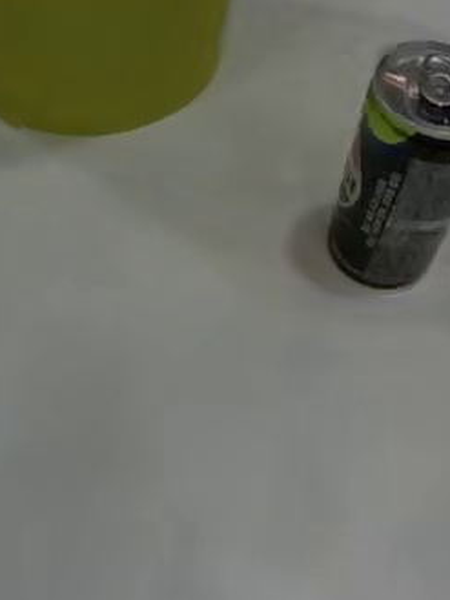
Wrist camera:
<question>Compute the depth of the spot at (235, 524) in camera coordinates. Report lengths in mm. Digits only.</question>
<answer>272</answer>
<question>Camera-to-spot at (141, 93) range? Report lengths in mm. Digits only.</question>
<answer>362</answer>
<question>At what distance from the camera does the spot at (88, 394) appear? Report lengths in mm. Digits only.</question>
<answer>298</answer>
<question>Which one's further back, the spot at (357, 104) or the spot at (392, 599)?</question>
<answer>spot at (357, 104)</answer>
